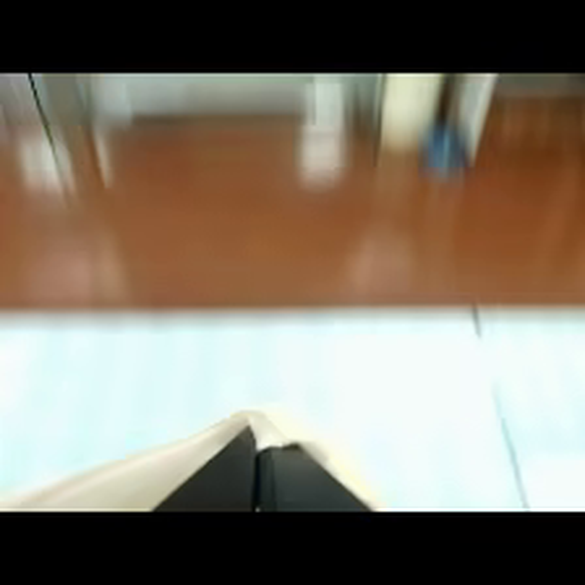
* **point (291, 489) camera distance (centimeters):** 14
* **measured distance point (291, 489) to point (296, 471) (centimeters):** 1
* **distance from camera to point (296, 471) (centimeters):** 15
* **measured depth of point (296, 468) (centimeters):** 16
